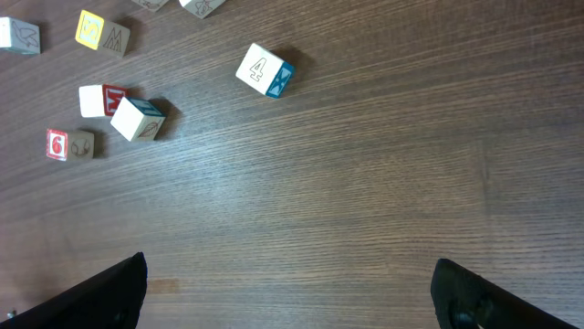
(1) Suppose the cube located at (139, 119) stays put and the block located at (265, 71) is blown away from it. Would the block located at (265, 71) drift to the right in the photo?
Solution: Yes
(2) Does moving the cube located at (139, 119) to the image centre require increasing its x-coordinate?
Solution: Yes
